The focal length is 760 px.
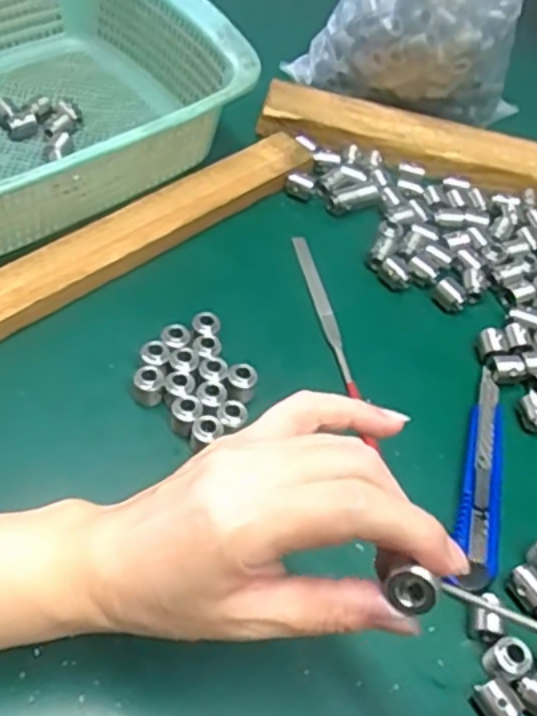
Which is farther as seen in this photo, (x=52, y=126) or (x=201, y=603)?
(x=52, y=126)

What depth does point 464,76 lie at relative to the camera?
0.51 m

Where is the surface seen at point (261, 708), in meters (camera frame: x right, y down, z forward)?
(-0.003, 0.144, 0.312)

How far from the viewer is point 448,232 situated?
1.604 feet

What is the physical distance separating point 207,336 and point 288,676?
174mm

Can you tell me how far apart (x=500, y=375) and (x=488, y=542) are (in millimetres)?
101

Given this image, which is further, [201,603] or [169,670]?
[169,670]

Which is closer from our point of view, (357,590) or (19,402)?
(357,590)

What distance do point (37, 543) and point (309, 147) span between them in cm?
34.8

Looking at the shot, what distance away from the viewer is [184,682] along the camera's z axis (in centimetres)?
31.3

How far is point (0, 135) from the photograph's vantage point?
19.31 inches

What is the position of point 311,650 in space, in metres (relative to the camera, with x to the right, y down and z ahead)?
(0.018, 0.126, 0.330)

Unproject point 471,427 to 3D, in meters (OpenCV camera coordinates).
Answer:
(0.106, 0.036, 0.406)

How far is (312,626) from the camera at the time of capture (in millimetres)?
241

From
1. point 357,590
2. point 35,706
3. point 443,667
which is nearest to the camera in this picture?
point 357,590

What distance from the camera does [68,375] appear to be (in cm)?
39.4

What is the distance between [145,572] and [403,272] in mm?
275

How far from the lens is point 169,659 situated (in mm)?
317

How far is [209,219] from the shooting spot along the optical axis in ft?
1.54

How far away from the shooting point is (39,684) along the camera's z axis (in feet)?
0.99

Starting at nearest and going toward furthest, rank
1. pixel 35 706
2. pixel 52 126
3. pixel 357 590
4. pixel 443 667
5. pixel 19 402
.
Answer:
pixel 357 590
pixel 35 706
pixel 443 667
pixel 19 402
pixel 52 126

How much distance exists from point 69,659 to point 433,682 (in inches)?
6.09

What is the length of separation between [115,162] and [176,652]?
0.26 m
